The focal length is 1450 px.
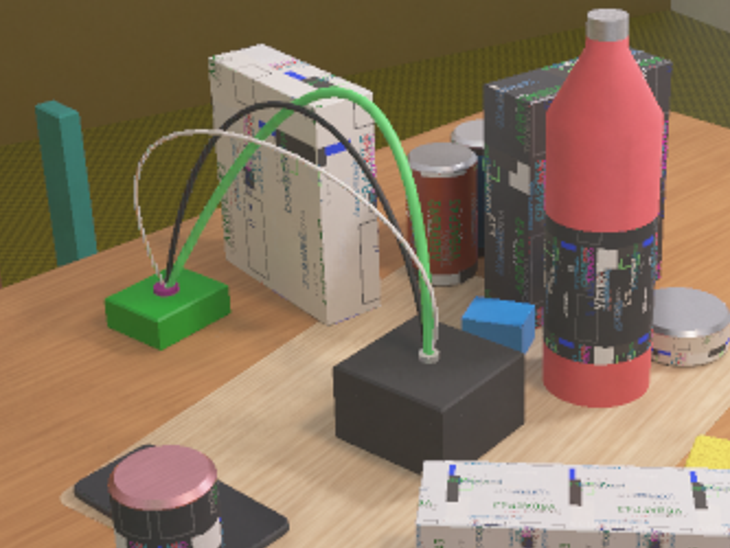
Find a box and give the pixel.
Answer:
(286,198)

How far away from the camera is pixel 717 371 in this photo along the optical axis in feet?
3.940

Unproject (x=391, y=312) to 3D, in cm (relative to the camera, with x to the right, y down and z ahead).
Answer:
(2.4, 3.5, 131.4)

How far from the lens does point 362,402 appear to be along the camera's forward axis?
3.598 feet

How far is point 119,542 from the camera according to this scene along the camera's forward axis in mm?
894

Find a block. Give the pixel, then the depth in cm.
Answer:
(500, 323), 121.8 cm

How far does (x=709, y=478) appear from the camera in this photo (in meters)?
0.950

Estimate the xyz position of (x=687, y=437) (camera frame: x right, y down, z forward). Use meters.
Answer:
(0.248, 0.126, 1.117)

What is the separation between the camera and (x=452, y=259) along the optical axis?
1.337 meters

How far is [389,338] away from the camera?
1137 mm

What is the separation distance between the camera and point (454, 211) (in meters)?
1.315

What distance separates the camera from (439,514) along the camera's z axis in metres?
0.929
